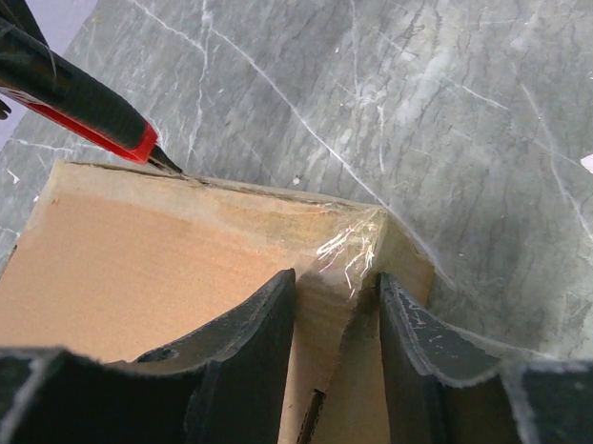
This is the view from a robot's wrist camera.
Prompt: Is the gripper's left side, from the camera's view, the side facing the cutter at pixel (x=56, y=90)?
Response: Yes.

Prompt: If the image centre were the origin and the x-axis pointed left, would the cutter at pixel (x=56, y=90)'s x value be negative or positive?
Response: Positive.

